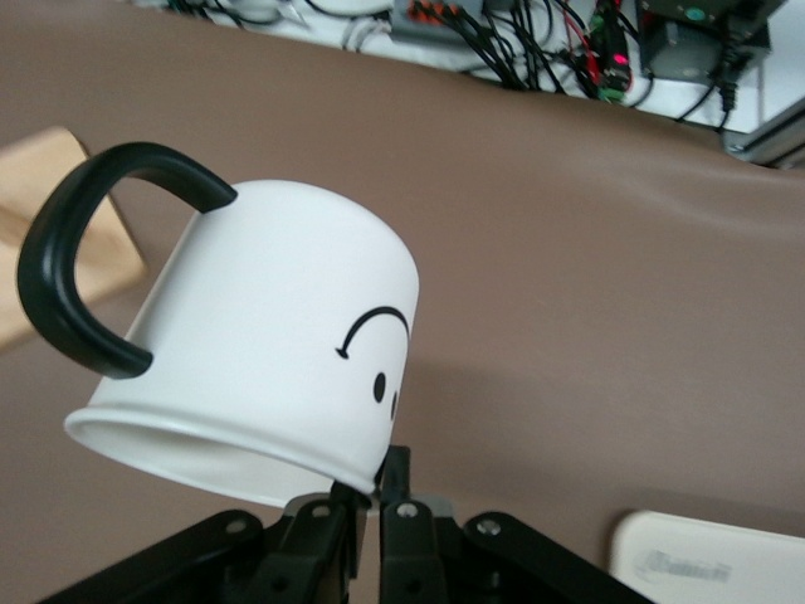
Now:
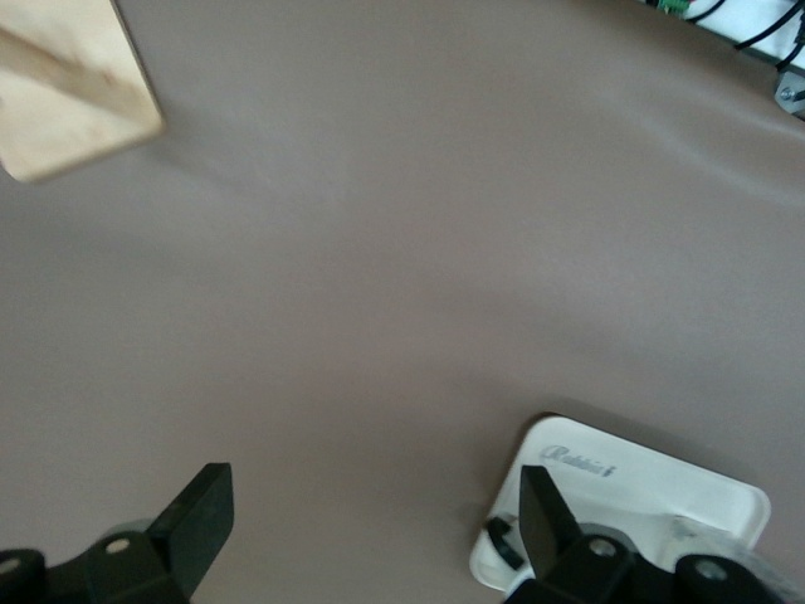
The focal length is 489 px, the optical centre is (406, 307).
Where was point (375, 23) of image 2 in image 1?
[353, 144]
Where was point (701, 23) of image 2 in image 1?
[640, 108]
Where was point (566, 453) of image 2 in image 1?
[663, 559]
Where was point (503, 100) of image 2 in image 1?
[489, 192]
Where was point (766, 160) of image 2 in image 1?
[742, 206]
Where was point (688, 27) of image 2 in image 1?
[633, 112]
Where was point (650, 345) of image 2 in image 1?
[708, 406]
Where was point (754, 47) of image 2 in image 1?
[689, 120]
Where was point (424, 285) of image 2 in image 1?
[453, 388]
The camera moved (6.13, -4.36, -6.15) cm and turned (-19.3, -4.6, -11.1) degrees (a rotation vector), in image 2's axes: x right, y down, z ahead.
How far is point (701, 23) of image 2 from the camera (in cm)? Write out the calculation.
Same point in image 1: (640, 108)
Lens distortion: small
With the camera's turn undone = (640, 108) rotated by (19.3, 4.6, 11.1) degrees = (812, -68)
Parallax in x = 812 - 701 = 111 px
Pixels from centre = 812 - 406 = 406 px
Depth = (focal length × move right - pixels from centre × move ahead) / parallax = (489 × 6.13 - 406 × (-6.15)) / 111 = (2997.57 - (-2496.9)) / 111 = 5494.47 / 111 = 49.5 cm
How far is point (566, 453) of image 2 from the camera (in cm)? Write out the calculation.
Same point in image 1: (663, 559)
Lens distortion: small
With the camera's turn undone = (663, 559) rotated by (19.3, 4.6, 11.1) degrees = (646, 425)
Parallax in x = 646 - 566 = 80 px
Pixels from centre = 646 - 406 = 240 px
Depth = (focal length × move right - pixels from centre × move ahead) / parallax = (489 × 6.13 - 240 × (-6.15)) / 80 = (2997.57 - (-1476)) / 80 = 4473.57 / 80 = 55.9 cm
